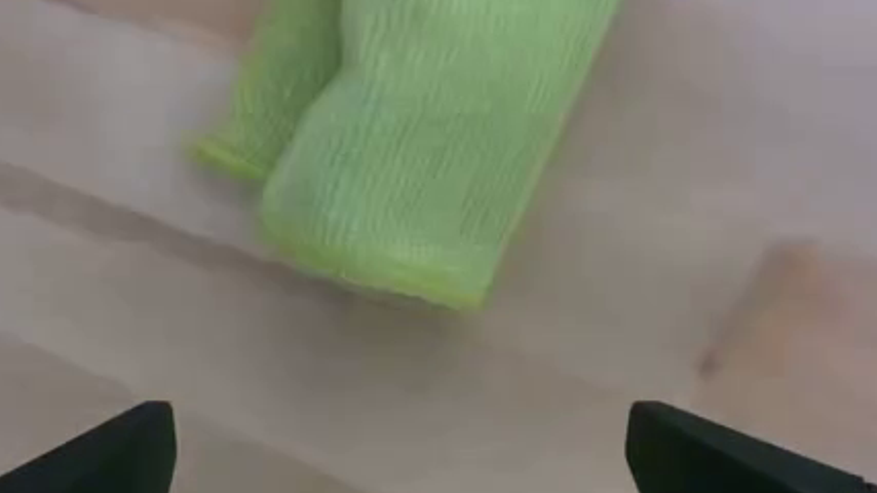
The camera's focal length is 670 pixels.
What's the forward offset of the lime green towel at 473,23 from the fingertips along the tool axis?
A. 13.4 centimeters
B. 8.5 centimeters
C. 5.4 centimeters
C. 5.4 centimeters
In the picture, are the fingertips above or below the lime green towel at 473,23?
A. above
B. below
B. below
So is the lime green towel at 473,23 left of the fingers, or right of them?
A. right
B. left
A. right
